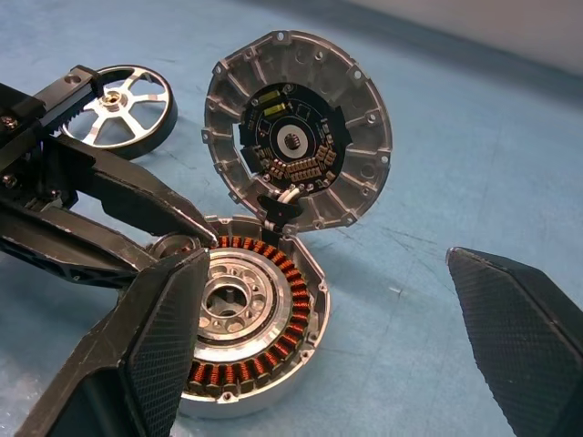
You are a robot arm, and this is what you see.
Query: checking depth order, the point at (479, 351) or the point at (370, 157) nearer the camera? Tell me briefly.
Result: Pretty sure it's the point at (479, 351).
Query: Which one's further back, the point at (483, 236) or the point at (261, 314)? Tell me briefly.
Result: The point at (483, 236) is deeper.
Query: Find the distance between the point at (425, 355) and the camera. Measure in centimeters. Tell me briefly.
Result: 19.5 centimeters, roughly.
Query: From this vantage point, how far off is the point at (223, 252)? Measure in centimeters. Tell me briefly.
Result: Its depth is about 19.0 centimeters.
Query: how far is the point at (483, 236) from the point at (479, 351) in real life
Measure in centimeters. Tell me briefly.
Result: 20.0 centimeters or so.
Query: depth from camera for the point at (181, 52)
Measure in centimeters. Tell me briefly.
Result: 40.2 centimeters, roughly.
